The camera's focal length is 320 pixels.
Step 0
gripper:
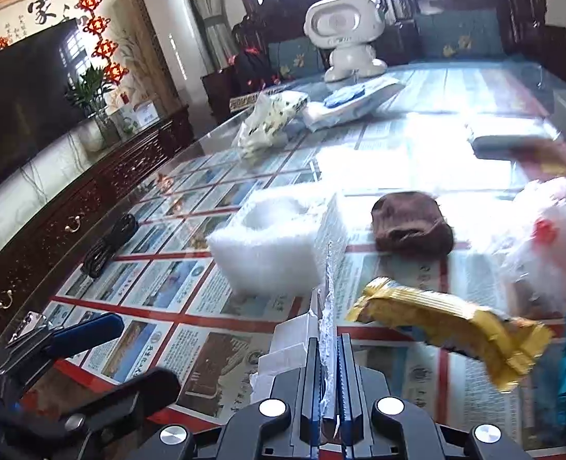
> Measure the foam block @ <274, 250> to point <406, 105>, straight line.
19.2 in
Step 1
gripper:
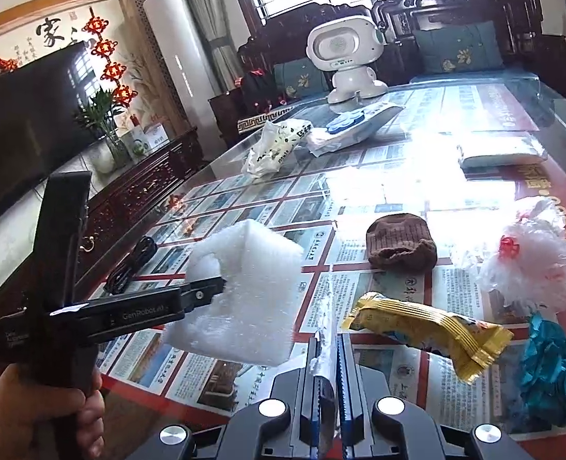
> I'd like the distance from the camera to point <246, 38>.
90.3 in
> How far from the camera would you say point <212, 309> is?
7.6 in
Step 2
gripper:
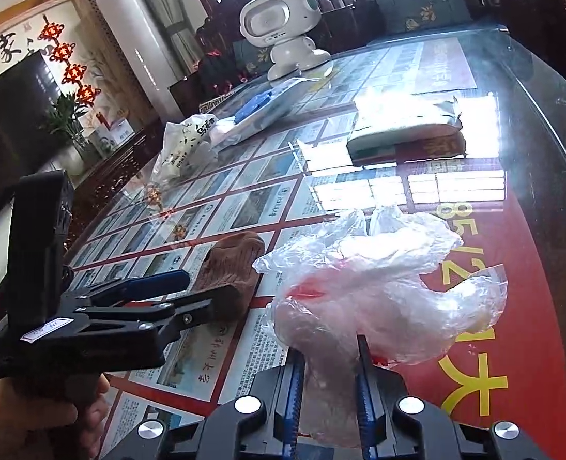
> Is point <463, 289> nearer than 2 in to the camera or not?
nope
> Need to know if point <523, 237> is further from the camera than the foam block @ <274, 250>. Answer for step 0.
nope
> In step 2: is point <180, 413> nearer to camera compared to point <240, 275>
yep
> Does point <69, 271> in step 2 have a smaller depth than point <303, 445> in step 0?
nope
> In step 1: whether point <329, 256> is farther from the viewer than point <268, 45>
nope
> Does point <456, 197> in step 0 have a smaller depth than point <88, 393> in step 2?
nope
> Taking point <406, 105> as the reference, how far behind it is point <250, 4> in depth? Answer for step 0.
59.4 in
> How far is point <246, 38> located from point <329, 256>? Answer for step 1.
101.9 in
